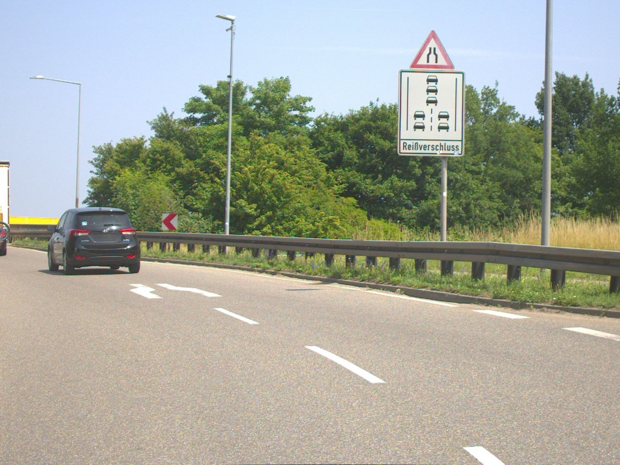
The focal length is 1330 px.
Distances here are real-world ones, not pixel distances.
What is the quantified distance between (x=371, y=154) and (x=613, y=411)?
192 feet

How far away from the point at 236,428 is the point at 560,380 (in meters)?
3.25

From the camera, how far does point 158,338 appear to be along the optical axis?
14.9 m

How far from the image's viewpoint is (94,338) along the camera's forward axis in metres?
15.0

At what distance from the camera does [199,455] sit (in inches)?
317

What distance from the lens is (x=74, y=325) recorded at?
16785 millimetres

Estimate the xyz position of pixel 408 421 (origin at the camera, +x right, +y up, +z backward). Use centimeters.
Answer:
(68, -129, -914)

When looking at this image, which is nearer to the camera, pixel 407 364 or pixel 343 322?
pixel 407 364

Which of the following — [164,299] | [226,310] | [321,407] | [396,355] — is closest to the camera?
[321,407]

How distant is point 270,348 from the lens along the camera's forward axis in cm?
1374

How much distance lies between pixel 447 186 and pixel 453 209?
1.38m

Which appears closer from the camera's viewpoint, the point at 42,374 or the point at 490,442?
the point at 490,442

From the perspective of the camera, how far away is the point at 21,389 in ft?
36.3

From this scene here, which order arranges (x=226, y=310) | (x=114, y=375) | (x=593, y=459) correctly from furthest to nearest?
(x=226, y=310)
(x=114, y=375)
(x=593, y=459)

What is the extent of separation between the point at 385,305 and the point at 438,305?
77cm

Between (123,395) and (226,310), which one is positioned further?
(226,310)

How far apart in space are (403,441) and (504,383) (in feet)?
8.94

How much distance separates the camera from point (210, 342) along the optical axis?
14445mm

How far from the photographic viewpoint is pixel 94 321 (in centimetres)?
1753

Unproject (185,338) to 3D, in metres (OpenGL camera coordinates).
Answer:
(-1.40, -1.18, -14.90)

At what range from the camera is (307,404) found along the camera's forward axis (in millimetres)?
9992

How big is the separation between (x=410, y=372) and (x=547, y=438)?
10.9ft

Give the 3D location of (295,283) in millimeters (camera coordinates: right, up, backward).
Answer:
(-272, -968, -25470)
